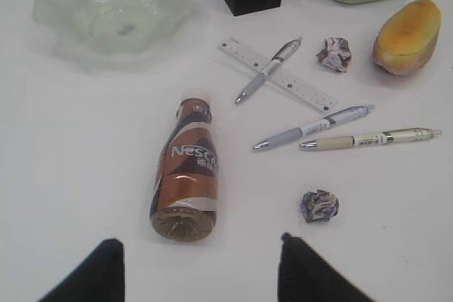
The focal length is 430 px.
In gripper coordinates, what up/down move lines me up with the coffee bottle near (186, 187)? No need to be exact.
Down by 8 centimetres.
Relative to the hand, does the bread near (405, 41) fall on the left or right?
Right.
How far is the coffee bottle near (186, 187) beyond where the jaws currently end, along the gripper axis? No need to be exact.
22 centimetres.
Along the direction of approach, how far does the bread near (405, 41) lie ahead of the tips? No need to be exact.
38 centimetres.
